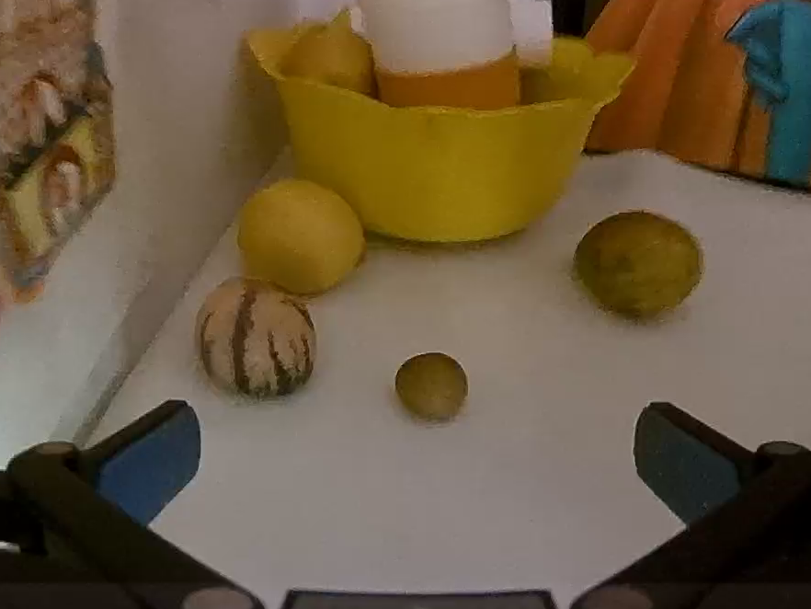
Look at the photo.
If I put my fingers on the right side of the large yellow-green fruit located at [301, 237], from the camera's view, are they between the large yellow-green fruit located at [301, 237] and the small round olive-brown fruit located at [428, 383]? yes
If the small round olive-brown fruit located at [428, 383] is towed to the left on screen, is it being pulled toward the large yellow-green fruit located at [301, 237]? yes
